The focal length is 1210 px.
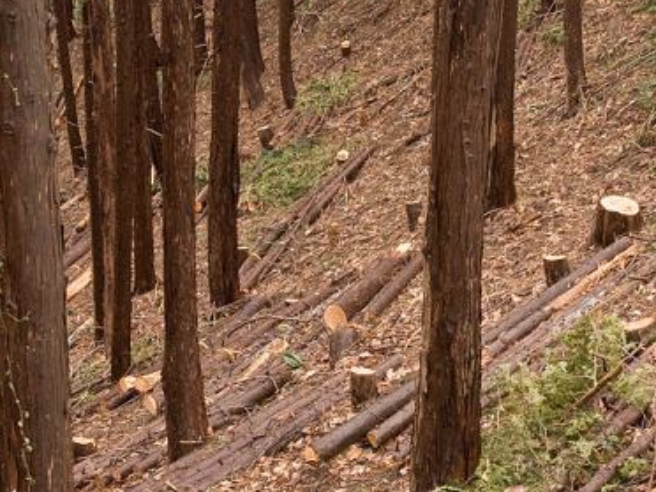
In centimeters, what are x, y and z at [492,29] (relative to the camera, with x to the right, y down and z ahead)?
(98, -128, 727)

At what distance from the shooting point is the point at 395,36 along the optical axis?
2025 cm

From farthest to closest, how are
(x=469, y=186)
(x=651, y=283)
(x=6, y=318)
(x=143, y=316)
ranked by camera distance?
(x=143, y=316)
(x=651, y=283)
(x=469, y=186)
(x=6, y=318)

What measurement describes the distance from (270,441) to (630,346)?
329cm

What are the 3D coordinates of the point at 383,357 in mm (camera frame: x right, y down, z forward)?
(516, 1033, 11152)

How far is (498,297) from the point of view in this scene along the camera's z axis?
36.8ft

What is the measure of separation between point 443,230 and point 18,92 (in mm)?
2924

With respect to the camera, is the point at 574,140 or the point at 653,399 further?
the point at 574,140

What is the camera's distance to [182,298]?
34.5ft

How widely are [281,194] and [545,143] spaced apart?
4.26 meters

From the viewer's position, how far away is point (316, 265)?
14351mm

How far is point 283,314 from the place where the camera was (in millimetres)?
13244

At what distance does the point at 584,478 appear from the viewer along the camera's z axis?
756cm

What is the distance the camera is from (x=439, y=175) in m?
7.38

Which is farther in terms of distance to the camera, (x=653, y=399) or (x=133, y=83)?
(x=133, y=83)

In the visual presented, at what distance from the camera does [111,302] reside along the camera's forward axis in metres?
13.1

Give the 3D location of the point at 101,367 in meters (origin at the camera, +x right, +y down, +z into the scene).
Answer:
(-2.63, 1.41, 13.88)

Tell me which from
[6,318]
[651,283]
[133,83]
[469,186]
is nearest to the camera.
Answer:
[6,318]

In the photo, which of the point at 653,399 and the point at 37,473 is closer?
the point at 37,473

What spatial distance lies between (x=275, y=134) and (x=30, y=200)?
14.0m

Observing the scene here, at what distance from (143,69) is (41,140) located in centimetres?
822

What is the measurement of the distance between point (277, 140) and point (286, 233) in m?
3.90

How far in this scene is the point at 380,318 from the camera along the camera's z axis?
1208 centimetres
